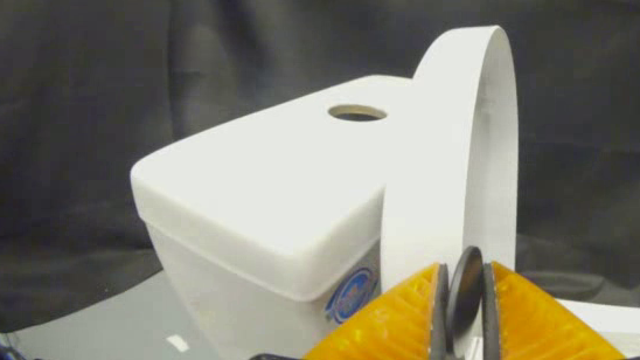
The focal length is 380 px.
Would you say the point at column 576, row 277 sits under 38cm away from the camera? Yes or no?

no

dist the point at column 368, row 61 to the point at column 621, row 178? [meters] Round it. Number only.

0.74

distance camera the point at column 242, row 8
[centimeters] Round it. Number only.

93

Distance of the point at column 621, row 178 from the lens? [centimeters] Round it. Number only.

72

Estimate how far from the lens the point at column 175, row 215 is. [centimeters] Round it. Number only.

18

